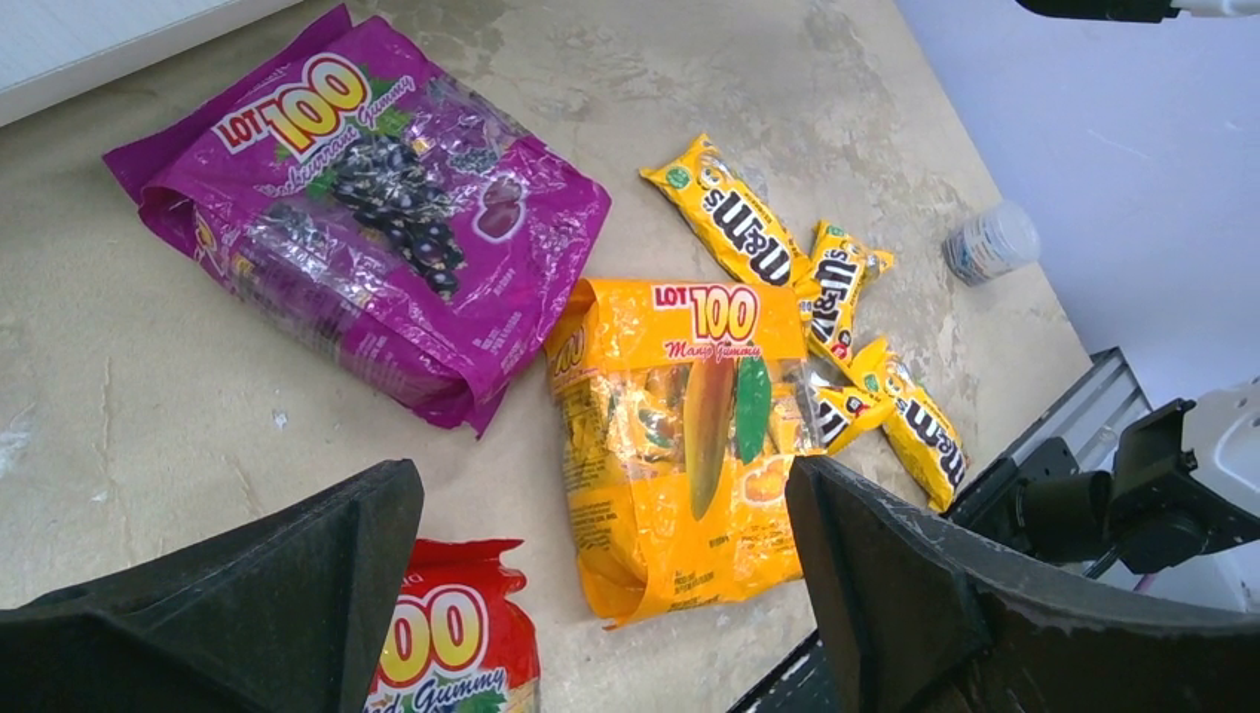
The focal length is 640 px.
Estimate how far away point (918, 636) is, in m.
0.086
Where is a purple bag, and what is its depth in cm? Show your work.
Location: (360, 196)
Edges: (223, 92), (543, 336)
Span in pixels = √((543 − 223)² + (336 − 92)²) = 402 px
Real span ≈ 16.2 cm
Depth = focal length × real span ÷ span in pixels = 640 × 16.2 ÷ 402 = 25.8 cm
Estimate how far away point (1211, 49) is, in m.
0.543
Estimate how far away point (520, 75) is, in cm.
39.5
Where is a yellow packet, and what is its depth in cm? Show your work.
Location: (679, 355)
Edges: (665, 284), (713, 602)
Span in pixels = √((713 − 665)² + (602 − 284)²) = 322 px
Real span ≈ 15.3 cm
Depth = focal length × real span ÷ span in pixels = 640 × 15.3 ÷ 322 = 30.4 cm
